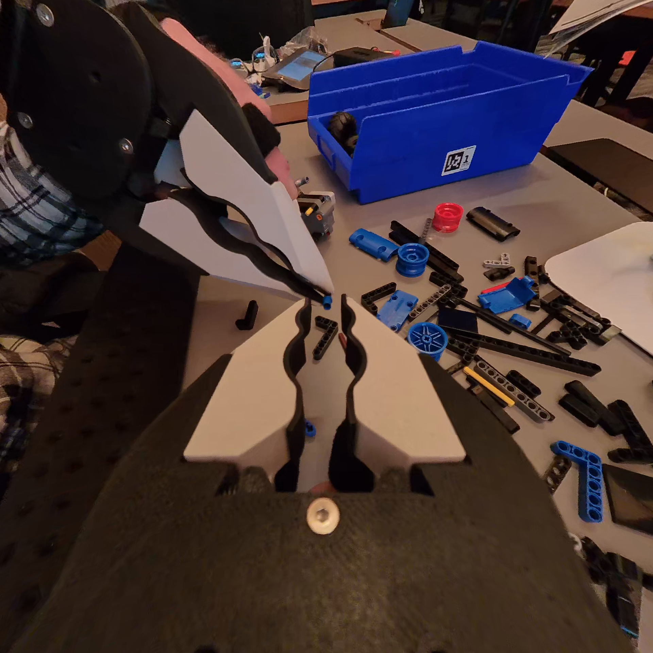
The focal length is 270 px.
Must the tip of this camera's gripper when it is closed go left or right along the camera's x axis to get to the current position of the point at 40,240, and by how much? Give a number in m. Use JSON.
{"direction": "left", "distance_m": 0.241}

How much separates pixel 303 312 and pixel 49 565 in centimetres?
19.9

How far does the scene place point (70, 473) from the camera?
0.177m

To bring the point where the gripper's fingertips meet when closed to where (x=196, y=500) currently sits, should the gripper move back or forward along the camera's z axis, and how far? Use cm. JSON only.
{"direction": "back", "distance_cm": 9.8}

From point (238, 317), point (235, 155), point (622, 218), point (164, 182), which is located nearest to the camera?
point (235, 155)

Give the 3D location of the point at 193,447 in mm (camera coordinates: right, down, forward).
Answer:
(-31, 29, 65)

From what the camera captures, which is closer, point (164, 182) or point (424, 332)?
point (164, 182)

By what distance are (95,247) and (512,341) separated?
791mm

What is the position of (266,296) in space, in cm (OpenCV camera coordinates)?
(-6.2, -3.1, 28.4)

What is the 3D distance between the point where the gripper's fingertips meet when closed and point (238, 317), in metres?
0.148

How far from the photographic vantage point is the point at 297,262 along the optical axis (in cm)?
14.1

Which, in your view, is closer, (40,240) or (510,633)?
(510,633)

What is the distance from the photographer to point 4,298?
42.3 cm

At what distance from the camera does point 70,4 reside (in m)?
0.099

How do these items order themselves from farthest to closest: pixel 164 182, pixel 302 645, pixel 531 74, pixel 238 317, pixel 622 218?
pixel 531 74 → pixel 622 218 → pixel 238 317 → pixel 164 182 → pixel 302 645

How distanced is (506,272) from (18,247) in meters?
0.438

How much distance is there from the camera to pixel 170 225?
0.449 ft

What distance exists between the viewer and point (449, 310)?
0.816 feet

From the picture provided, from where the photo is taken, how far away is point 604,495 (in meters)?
0.163

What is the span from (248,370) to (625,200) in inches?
19.44

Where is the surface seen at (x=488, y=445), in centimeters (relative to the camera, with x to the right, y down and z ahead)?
(3.9, 2.9, 6.6)

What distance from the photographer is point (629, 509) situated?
156mm

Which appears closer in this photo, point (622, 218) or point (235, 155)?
point (235, 155)

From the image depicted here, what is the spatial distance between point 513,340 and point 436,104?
0.836 feet

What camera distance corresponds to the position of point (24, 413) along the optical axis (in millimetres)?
209

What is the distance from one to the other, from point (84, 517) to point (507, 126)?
0.539m

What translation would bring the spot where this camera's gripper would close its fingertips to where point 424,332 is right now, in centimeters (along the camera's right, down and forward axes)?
(7.9, 1.9, 7.1)
